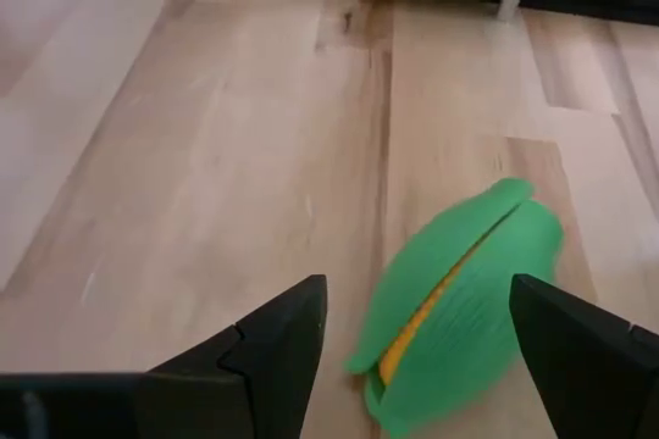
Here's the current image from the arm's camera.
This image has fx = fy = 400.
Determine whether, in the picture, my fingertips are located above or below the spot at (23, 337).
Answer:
Above.
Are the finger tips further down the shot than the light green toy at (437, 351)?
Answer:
No.
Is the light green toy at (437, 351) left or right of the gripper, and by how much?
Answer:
0.005 m right.
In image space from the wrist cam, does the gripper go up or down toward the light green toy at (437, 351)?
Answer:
Down.
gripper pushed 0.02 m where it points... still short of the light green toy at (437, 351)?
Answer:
No.
